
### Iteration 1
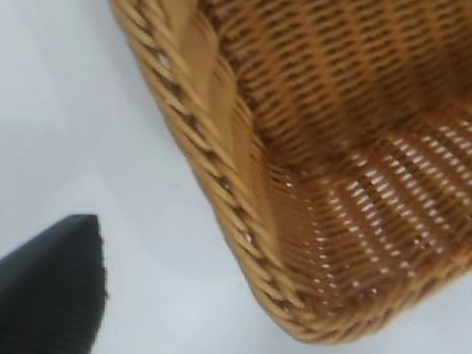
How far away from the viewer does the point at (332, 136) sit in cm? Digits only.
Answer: 30.9

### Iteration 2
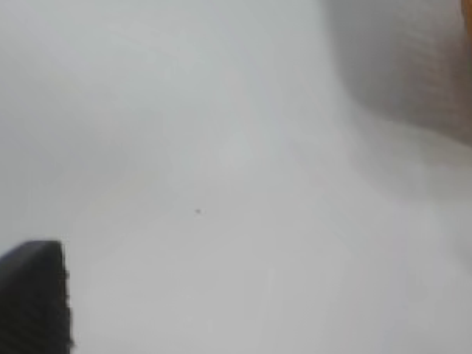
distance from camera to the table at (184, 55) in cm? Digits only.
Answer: 49.3
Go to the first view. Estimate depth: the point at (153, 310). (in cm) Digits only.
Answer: 34.3
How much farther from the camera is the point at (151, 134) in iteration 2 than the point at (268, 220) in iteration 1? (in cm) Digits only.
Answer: 20.0
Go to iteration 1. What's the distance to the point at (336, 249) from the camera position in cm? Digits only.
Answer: 27.6
